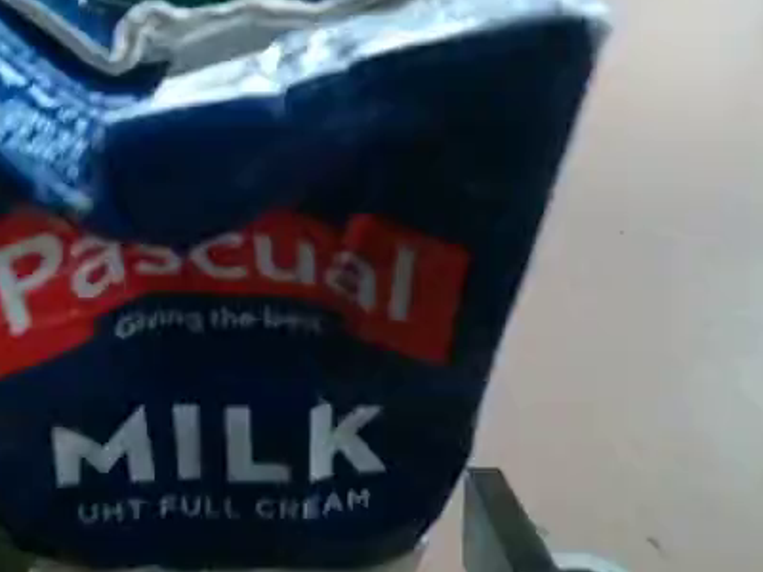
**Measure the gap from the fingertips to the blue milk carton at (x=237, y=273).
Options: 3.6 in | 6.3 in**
3.6 in

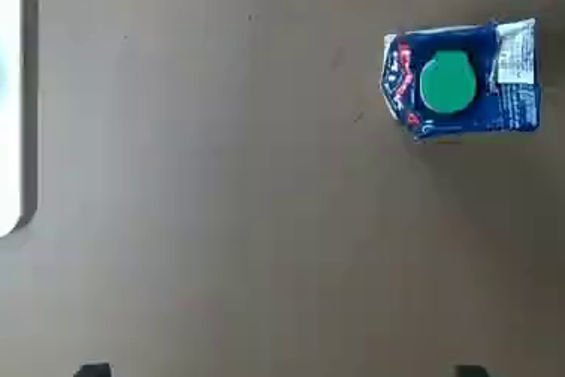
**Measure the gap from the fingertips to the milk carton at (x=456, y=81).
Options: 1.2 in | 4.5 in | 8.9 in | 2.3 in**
8.9 in

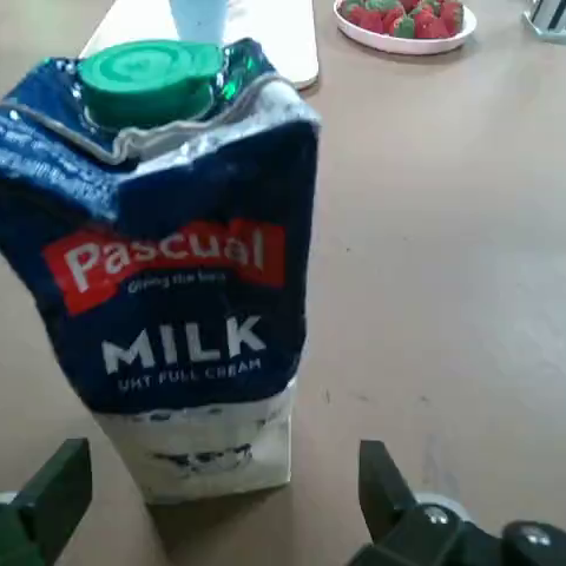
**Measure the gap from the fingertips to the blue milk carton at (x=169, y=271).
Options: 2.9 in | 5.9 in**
2.9 in

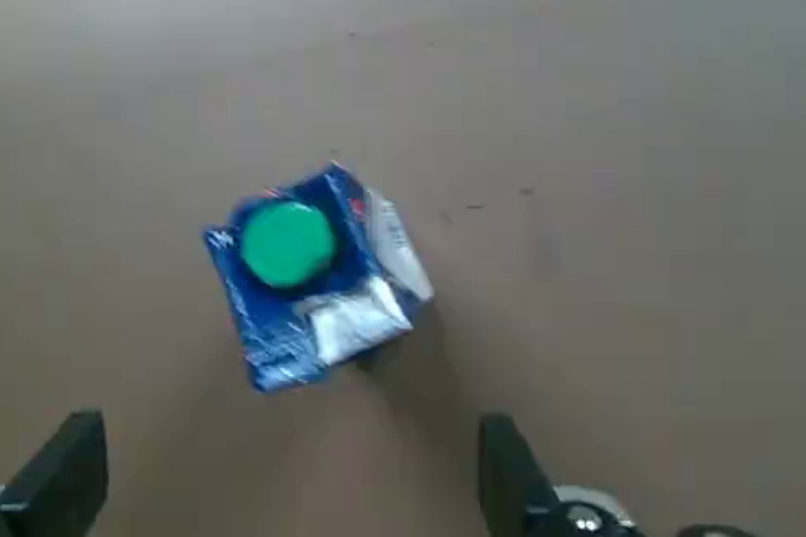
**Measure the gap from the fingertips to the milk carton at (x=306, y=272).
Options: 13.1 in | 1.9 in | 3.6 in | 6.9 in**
3.6 in

